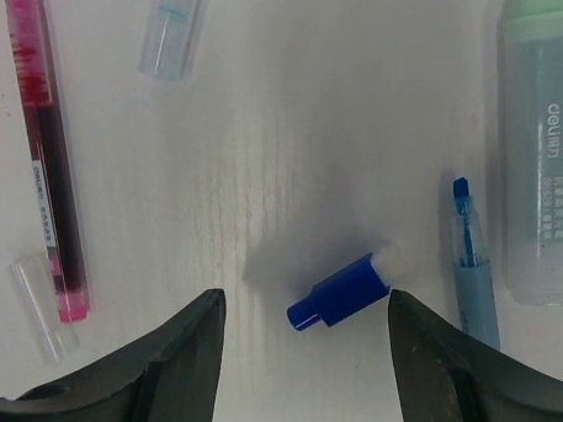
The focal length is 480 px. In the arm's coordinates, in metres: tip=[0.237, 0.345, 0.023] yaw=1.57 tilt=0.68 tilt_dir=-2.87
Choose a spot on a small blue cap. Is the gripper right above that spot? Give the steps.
Small blue cap: pixel (357, 287)
Spot straight below the gripper: (311, 295)
Offset right in the picture ≈ 0.015 m
Offset up in the picture ≈ 0.004 m
Picture right, in the arm's axes = (cos(yaw), sin(yaw)) = (cos(1.57), sin(1.57)) = (0.001, 1.000)
Picture up, in the arm's axes = (-sin(yaw), cos(yaw)) = (-1.000, 0.001)
Move = offset right · picture right + offset up · picture up = 0.015 · (0.001, 1.000) + 0.004 · (-1.000, 0.001) = (-0.004, 0.015) m
New position = tip + move = (0.237, 0.345) + (-0.004, 0.015) = (0.233, 0.360) m
Length of the move = √((-0.004)² + 0.015²) = 0.016 m
Lined up (within 0.02 m)? 0.016 < 0.02, so yes
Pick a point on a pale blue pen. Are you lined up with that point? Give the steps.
Pale blue pen: pixel (472, 265)
Spot straight below the gripper: (311, 295)
Offset right in the picture ≈ 0.049 m
Offset up in the picture ≈ 0.013 m
Picture right, in the arm's axes = (cos(yaw), sin(yaw)) = (cos(1.57), sin(1.57)) = (0.001, 1.000)
Picture up, in the arm's axes = (-sin(yaw), cos(yaw)) = (-1.000, 0.001)
Move = offset right · picture right + offset up · picture up = 0.049 · (0.001, 1.000) + 0.013 · (-1.000, 0.001) = (-0.013, 0.049) m
New position = tip + move = (0.237, 0.345) + (-0.013, 0.049) = (0.224, 0.394) m
Length of the move = √((-0.013)² + 0.049²) = 0.051 m
Lined up (within 0.02 m)? 0.051 ≥ 0.02, so no
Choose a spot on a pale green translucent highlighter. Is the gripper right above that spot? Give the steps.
Pale green translucent highlighter: pixel (554, 16)
Spot straight below the gripper: (311, 295)
Offset right in the picture ≈ 0.064 m
Offset up in the picture ≈ 0.080 m
Picture right, in the arm's axes = (cos(yaw), sin(yaw)) = (cos(1.57), sin(1.57)) = (0.001, 1.000)
Picture up, in the arm's axes = (-sin(yaw), cos(yaw)) = (-1.000, 0.001)
Move = offset right · picture right + offset up · picture up = 0.064 · (0.001, 1.000) + 0.080 · (-1.000, 0.001) = (-0.080, 0.064) m
New position = tip + move = (0.237, 0.345) + (-0.080, 0.064) = (0.157, 0.409) m
Length of the move = √((-0.080)² + 0.064²) = 0.102 m
Lined up (within 0.02 m)? 0.102 ≥ 0.02, so no
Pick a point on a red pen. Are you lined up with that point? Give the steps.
Red pen: pixel (24, 0)
Spot straight below the gripper: (311, 295)
Offset right in the picture ≈ -0.090 m
Offset up in the picture ≈ 0.093 m
Picture right, in the arm's axes = (cos(yaw), sin(yaw)) = (cos(1.57), sin(1.57)) = (0.001, 1.000)
Picture up, in the arm's axes = (-sin(yaw), cos(yaw)) = (-1.000, 0.001)
Move = offset right · picture right + offset up · picture up = -0.090 · (0.001, 1.000) + 0.093 · (-1.000, 0.001) = (-0.093, -0.090) m
New position = tip + move = (0.237, 0.345) + (-0.093, -0.090) = (0.144, 0.255) m
Length of the move = √((-0.093)² + (-0.090)²) = 0.129 m
Lined up (within 0.02 m)? 0.129 ≥ 0.02, so no
